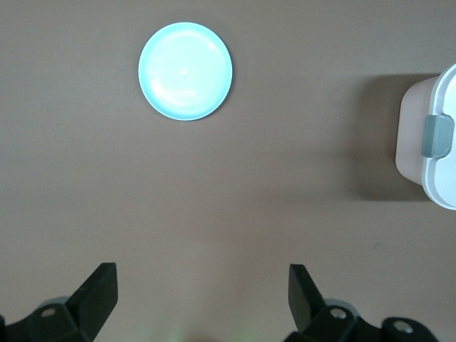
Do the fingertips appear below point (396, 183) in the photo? Yes.
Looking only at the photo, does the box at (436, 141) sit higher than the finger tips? Yes.
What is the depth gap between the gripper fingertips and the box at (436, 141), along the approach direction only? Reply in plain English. The box at (436, 141): 28.3 centimetres.
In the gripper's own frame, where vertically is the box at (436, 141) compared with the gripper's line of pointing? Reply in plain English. 8.1 centimetres up in the tool frame.
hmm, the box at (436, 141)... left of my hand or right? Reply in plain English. Easy: right.
